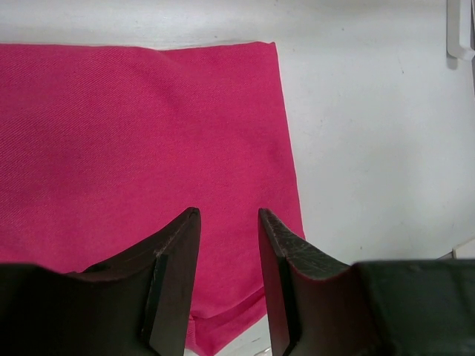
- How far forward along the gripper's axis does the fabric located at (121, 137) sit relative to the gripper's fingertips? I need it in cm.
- 11.7 cm
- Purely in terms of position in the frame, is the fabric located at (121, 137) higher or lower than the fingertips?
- higher
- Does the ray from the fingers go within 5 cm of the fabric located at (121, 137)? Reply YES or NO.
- NO
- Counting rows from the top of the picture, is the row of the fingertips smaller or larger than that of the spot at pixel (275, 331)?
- smaller
